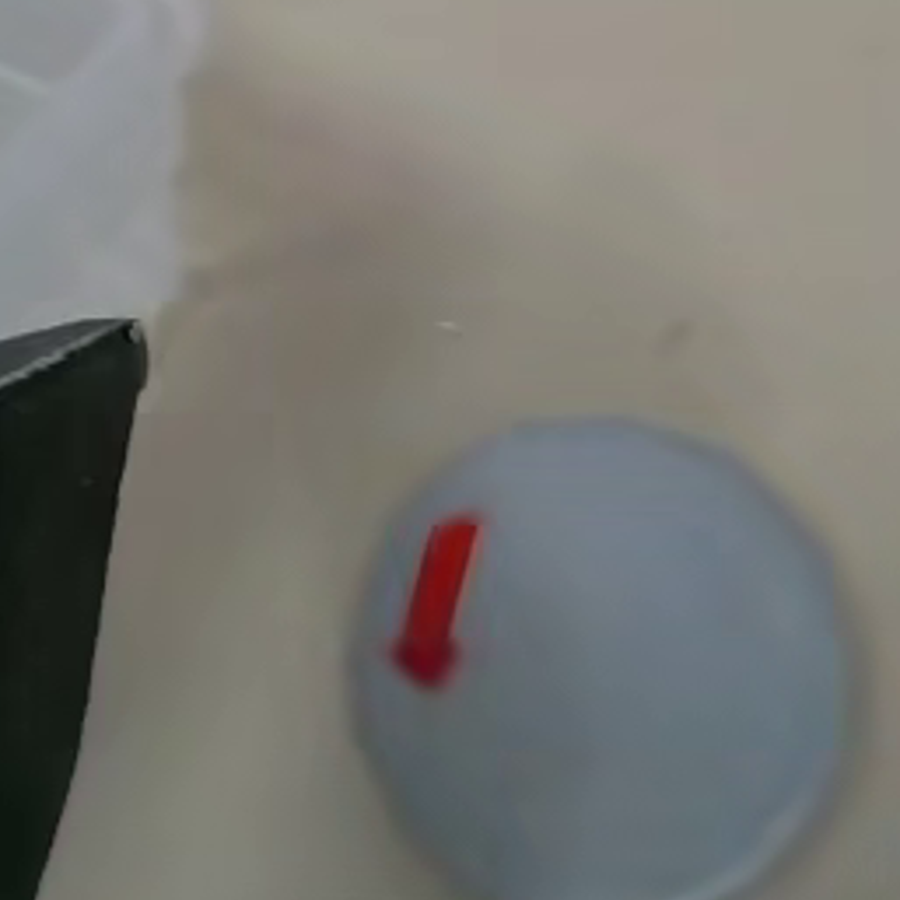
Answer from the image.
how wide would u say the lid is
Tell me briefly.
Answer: Looks like 9.7 centimeters.
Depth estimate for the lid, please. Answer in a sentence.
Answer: I'd estimate 25.9 centimeters.
